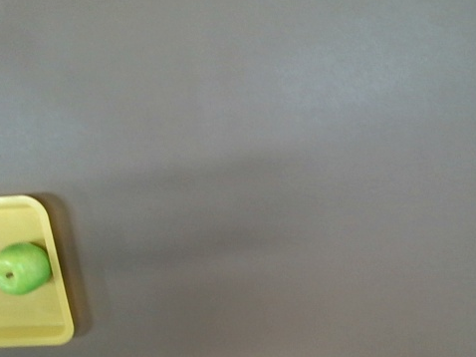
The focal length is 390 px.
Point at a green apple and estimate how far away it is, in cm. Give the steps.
Pixel: (21, 269)
Opposite edges: (13, 244), (29, 291)
Span in pixels = √((29 - 13)² + (291 - 244)²) = 50 px
Actual span ≈ 7.8 cm
Depth = focal length × actual span / span in pixels = 390 × 7.8 / 50 = 60.8 cm
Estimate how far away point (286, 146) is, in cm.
58.3
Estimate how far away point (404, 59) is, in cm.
54.1
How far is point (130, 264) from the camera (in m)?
0.651
